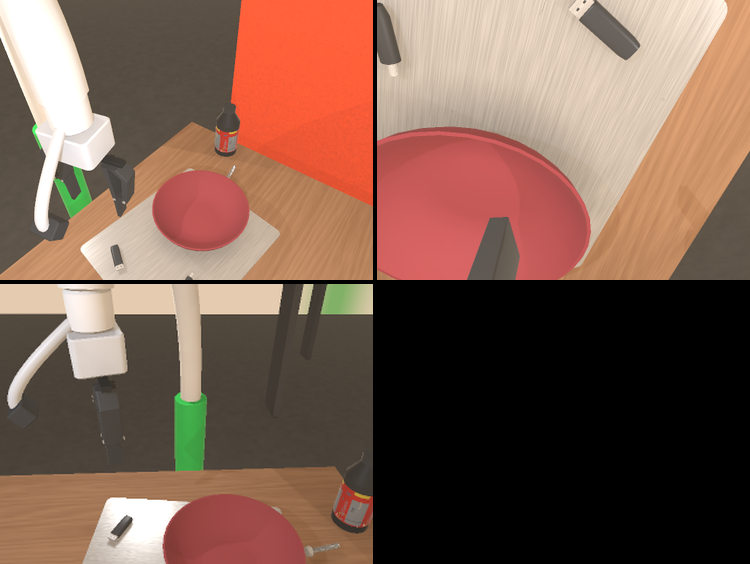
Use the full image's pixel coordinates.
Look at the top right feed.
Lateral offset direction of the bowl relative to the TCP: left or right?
left
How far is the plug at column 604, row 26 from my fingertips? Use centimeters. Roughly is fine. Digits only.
16
